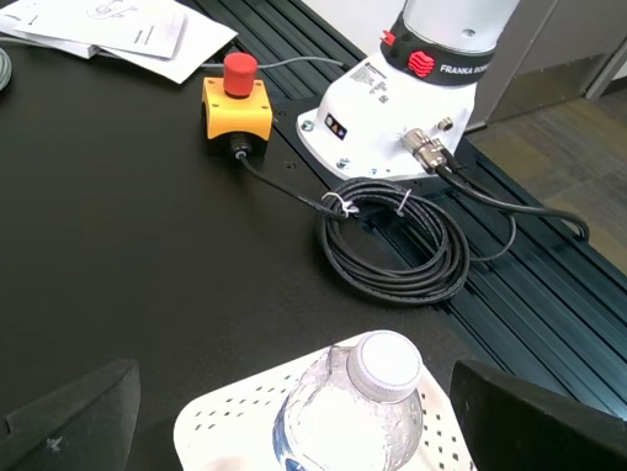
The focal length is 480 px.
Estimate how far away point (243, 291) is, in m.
0.450
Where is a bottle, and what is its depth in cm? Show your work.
Position in the image: (346, 430)
Endpoints: (308, 368), (403, 464)
Size in pixels = √((403 − 308)² + (464 − 368)²) = 135 px
Real size ≈ 6.1 cm
Distance from the camera = focal length × real size ÷ size in pixels = 480 × 6.1 ÷ 135 = 21.7 cm
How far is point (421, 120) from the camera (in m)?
0.544
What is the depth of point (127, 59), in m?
0.662
